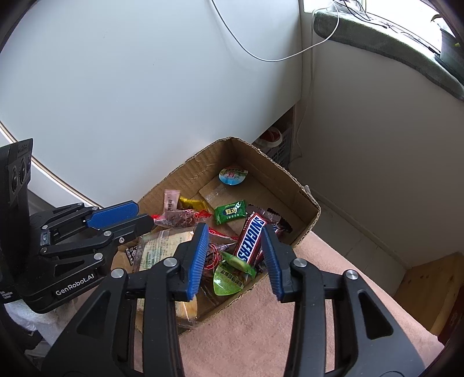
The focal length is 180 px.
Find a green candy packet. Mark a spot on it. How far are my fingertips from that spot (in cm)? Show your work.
Where the fingertips would meet: pixel (234, 232), depth: about 12.9 cm
Green candy packet: pixel (230, 216), depth: about 24.1 cm
Forward = object depth - fingertip depth = 24.1 - 12.9 = 11.2 cm
Right of the fingertips: about -0.4 cm
Down from the fingertips: about 0.9 cm
Total distance = sqrt(forward^2 + right^2 + down^2) = sqrt(11.2^2 + (-0.4)^2 + 0.9^2) = 11.2 cm
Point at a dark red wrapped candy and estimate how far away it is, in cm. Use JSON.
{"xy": [180, 217], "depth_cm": 21.9}
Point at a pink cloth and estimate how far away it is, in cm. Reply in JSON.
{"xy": [261, 333], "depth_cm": 16.5}
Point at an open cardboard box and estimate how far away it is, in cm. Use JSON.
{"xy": [186, 171], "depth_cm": 24.7}
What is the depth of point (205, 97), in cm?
29.0
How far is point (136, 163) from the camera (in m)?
0.264
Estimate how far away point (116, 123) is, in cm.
20.3
